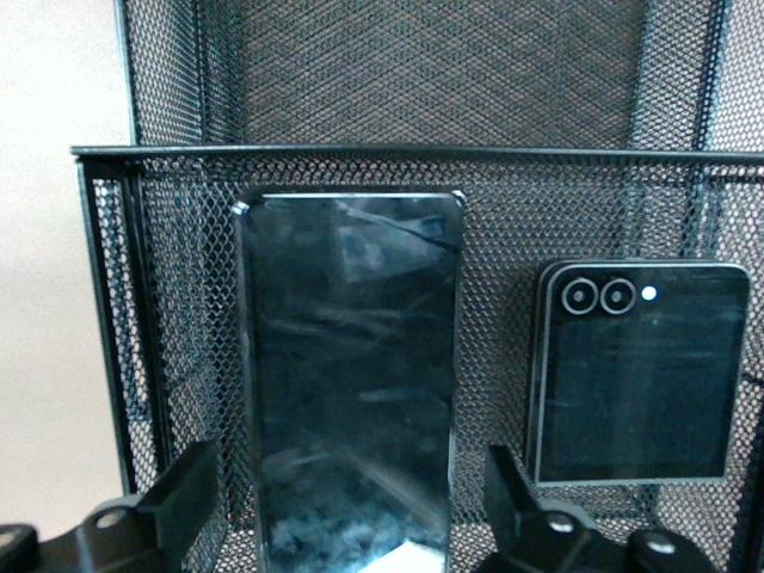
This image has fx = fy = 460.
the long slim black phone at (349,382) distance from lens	14.1 cm
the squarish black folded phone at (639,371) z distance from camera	16.0 cm
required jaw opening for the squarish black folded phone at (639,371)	7.4 cm
